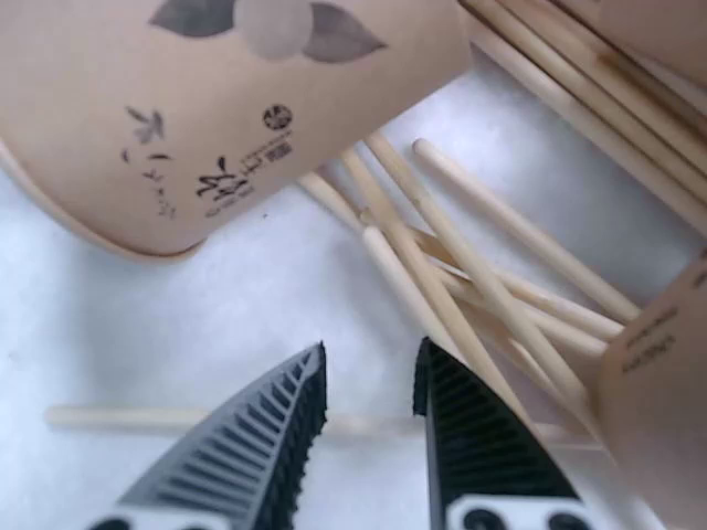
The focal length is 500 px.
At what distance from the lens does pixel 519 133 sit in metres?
0.137

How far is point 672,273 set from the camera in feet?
0.408

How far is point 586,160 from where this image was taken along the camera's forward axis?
0.434 ft

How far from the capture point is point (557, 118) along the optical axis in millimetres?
135

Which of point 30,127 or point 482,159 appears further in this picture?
point 482,159

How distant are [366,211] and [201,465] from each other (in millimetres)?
78

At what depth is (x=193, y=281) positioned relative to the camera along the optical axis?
147 mm

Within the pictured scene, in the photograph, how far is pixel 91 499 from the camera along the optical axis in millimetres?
143

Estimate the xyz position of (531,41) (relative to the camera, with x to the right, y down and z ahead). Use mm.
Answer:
(49, -61, 137)

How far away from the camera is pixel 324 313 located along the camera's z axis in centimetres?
13.9

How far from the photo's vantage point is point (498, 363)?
0.418 feet

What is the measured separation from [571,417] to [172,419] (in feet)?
0.348

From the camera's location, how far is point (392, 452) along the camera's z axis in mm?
130

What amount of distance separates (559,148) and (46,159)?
0.120 m

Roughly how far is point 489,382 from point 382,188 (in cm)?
5.9

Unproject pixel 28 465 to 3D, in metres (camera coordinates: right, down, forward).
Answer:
(-0.097, 0.060, 0.148)

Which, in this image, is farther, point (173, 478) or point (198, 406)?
point (198, 406)

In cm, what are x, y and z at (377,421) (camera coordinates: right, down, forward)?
(0.6, 4.2, 13.2)

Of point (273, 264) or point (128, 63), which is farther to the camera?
point (273, 264)

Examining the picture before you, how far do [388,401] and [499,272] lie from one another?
1.77 inches
